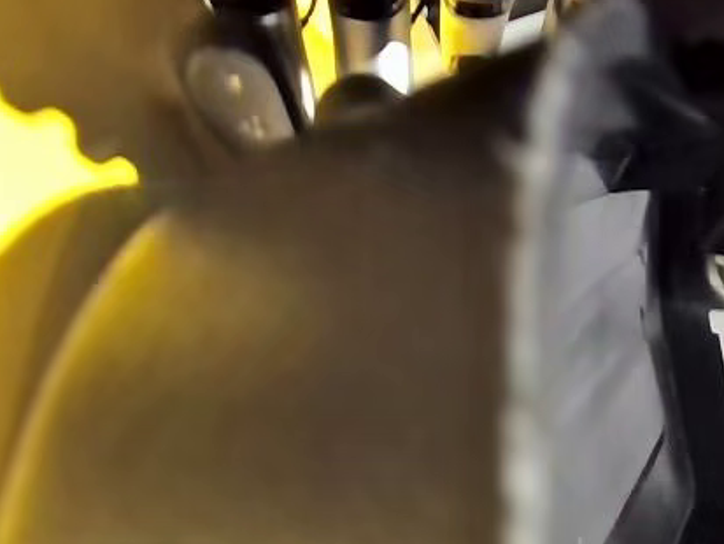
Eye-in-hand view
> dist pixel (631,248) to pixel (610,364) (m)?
0.019
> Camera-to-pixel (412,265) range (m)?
0.060
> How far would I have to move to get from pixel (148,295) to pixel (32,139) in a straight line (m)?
0.041
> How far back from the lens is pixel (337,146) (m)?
0.068
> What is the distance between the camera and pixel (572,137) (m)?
0.058
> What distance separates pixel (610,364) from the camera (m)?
0.078
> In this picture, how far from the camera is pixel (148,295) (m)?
0.077
